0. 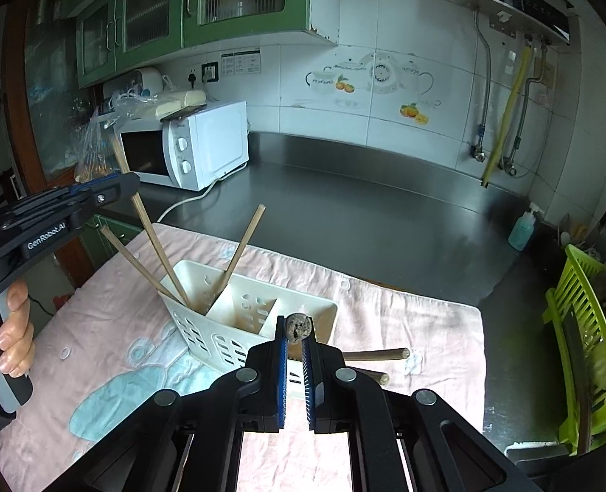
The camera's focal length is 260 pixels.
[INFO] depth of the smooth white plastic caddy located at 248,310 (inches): 11.8
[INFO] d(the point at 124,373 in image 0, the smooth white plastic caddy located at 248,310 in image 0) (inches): 9.3
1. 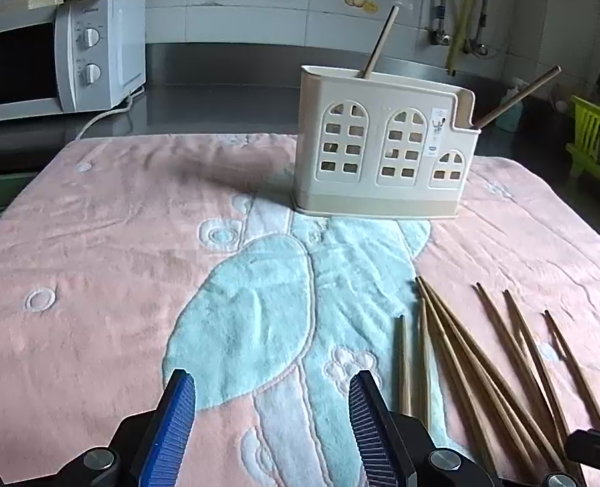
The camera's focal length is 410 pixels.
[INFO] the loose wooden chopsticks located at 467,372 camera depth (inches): 10.2
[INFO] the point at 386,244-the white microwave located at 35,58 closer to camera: point at 386,244
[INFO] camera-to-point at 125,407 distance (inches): 8.0
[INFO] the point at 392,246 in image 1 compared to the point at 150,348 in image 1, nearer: point at 150,348 in image 1
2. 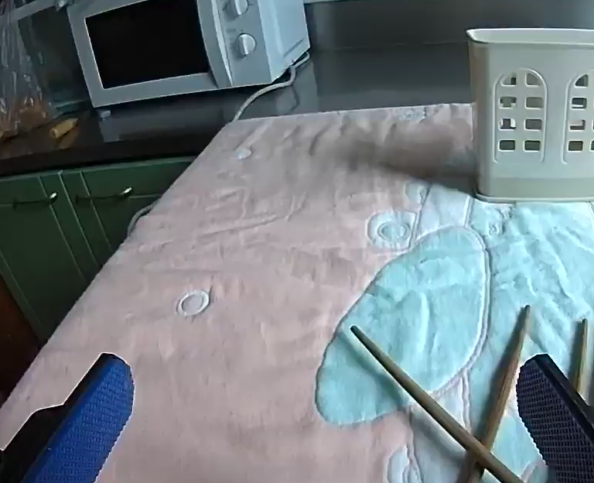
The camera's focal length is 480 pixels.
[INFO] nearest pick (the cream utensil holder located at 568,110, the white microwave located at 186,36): cream utensil holder
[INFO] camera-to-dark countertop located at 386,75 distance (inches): 32.6
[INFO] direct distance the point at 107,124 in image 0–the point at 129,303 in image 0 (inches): 28.4
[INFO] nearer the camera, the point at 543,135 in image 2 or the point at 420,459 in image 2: point at 420,459 in image 2
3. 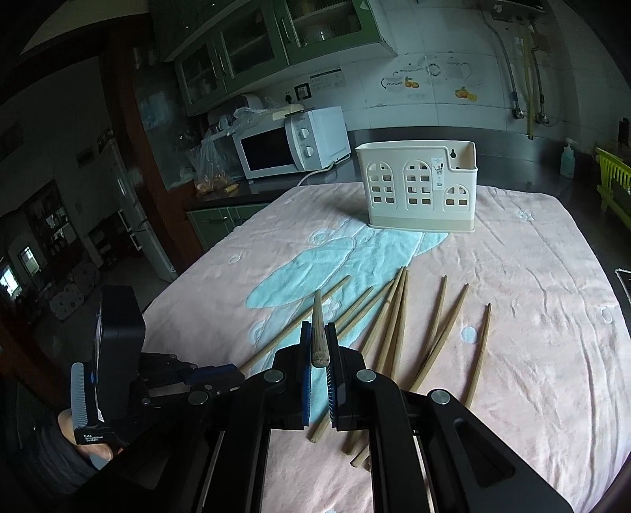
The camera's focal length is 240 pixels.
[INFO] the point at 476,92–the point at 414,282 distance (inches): 39.9
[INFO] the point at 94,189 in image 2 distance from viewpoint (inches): 33.6
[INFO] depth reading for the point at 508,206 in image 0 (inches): 28.9
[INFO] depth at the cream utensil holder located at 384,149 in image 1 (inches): 15.4
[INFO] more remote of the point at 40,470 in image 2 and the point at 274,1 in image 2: point at 274,1 in image 2
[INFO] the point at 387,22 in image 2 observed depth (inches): 41.1
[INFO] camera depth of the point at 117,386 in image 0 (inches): 10.8
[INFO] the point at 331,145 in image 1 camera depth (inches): 15.4
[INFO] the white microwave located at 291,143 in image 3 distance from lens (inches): 33.3
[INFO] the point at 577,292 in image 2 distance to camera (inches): 11.3
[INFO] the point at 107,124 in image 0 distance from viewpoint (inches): 26.3
